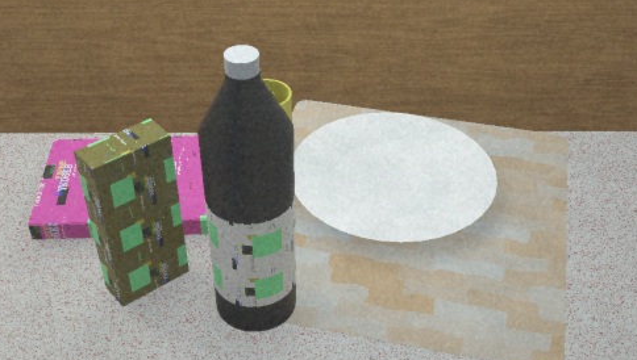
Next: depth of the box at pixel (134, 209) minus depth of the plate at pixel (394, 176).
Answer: -23.7 centimetres
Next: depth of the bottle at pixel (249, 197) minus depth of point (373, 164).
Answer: -33.8 centimetres
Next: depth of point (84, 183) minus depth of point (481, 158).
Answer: -27.6 centimetres
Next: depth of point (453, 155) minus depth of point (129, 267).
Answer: 22.8 centimetres
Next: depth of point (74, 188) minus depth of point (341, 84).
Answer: -49.4 centimetres
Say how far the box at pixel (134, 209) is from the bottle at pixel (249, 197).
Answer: 15.0 centimetres
